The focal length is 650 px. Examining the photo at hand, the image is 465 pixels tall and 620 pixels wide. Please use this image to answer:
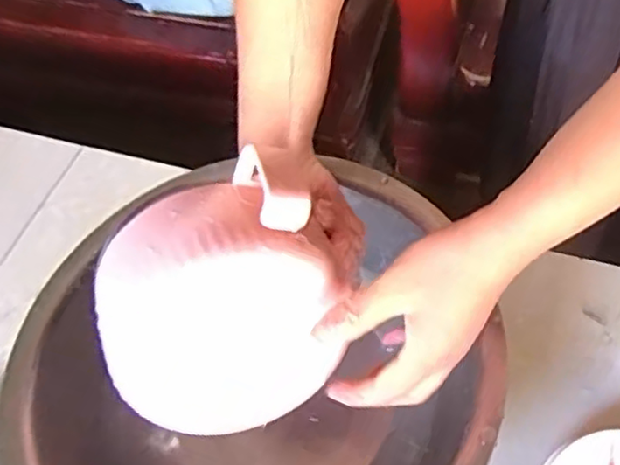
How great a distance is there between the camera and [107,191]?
674 millimetres

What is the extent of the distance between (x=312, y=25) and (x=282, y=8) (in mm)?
23

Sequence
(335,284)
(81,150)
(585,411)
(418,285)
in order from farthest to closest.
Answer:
(81,150) > (585,411) > (335,284) > (418,285)

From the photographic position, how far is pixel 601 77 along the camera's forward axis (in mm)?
584

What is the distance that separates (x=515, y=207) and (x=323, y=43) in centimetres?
18.5

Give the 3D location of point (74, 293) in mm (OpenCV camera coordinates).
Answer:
(-163, 43, 499)

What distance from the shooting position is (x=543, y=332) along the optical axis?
1.722 feet

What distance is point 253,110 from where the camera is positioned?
1.458 feet

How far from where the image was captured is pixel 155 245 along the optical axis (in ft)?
1.207

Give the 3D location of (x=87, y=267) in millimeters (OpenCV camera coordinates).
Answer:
(-158, 25, 510)

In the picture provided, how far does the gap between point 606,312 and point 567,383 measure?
0.247 ft

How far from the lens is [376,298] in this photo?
0.358 metres

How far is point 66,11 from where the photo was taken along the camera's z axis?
1067mm

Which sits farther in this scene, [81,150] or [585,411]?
[81,150]

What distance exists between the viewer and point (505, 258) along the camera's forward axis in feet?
1.085

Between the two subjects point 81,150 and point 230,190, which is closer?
point 230,190

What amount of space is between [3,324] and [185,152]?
45.3cm

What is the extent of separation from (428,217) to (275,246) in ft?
0.544

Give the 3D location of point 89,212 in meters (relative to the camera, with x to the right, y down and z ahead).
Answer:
(-0.206, -0.020, 0.667)

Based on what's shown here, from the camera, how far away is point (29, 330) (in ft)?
1.582

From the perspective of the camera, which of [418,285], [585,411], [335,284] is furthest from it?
[585,411]

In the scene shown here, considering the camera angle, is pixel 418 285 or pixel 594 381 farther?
pixel 594 381

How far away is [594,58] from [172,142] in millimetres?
640
